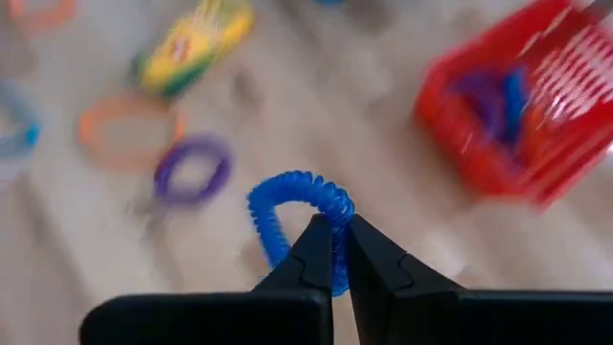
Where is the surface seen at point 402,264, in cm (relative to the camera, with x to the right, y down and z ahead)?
(2.0, 2.1, 6.9)

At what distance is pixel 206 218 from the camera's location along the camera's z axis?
21.2cm

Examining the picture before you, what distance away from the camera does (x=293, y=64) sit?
0.254 metres

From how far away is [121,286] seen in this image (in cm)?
19.5

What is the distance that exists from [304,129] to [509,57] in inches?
7.66

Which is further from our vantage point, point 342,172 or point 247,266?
point 342,172

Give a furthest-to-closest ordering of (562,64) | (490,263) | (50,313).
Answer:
(562,64)
(490,263)
(50,313)

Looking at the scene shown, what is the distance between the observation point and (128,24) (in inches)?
9.66

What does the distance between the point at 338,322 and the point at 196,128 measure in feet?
0.554

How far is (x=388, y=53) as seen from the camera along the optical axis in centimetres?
26.9

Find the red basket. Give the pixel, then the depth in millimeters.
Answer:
(523, 116), 231 millimeters

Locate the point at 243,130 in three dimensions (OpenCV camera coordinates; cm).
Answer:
(-5.2, -3.1, 23.3)

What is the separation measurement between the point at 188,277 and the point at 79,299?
0.065 m

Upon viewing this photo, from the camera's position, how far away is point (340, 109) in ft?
0.814

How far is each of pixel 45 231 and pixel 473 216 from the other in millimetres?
299

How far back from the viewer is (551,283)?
0.231 metres

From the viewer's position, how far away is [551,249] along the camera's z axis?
238mm

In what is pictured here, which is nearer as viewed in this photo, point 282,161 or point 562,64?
point 282,161
